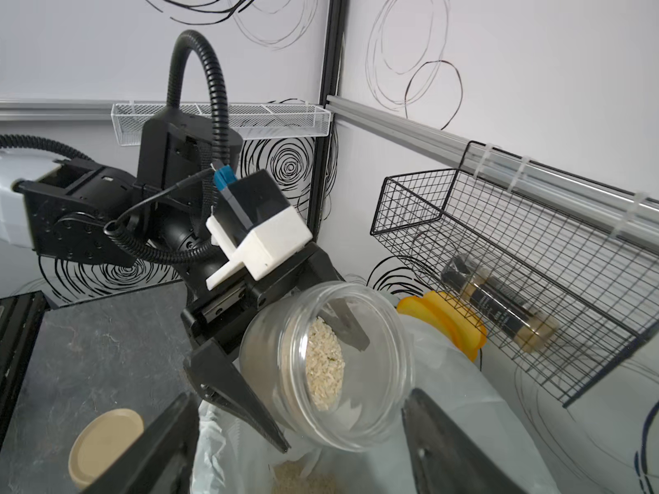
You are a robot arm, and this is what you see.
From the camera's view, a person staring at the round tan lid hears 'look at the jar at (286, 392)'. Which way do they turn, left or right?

Right.

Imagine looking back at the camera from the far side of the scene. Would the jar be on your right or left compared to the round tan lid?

Left.

